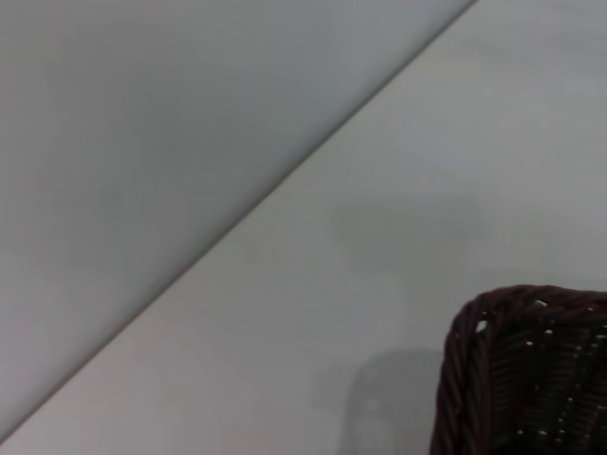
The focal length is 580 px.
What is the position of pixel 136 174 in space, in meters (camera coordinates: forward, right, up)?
(0.315, -0.087, 0.030)

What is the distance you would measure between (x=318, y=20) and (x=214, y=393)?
9.57 inches

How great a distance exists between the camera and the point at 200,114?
1.089 feet

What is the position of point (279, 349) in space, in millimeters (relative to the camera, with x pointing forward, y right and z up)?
(347, -11, -72)

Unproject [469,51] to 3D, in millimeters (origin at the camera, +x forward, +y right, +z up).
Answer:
(528, 156, 162)

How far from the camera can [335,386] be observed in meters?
0.331

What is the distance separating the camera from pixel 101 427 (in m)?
0.322

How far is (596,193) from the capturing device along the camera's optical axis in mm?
415

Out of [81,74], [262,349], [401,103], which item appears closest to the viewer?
[81,74]

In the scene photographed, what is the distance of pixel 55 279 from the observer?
30.6 centimetres

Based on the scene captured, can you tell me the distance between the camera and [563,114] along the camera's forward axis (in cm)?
47.0

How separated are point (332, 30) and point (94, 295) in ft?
0.768

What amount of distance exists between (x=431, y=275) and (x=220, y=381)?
0.490 ft

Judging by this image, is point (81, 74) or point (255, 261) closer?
point (81, 74)

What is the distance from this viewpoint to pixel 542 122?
46.4 cm

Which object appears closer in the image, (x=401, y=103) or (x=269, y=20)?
(x=269, y=20)

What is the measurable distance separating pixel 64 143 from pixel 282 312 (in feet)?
0.541

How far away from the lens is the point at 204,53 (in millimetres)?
309

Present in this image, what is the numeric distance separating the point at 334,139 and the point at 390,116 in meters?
0.054

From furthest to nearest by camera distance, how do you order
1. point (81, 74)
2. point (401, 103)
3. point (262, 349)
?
point (401, 103), point (262, 349), point (81, 74)

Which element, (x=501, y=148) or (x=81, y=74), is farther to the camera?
(x=501, y=148)

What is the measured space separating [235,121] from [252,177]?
0.196 ft

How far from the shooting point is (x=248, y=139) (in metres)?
0.386
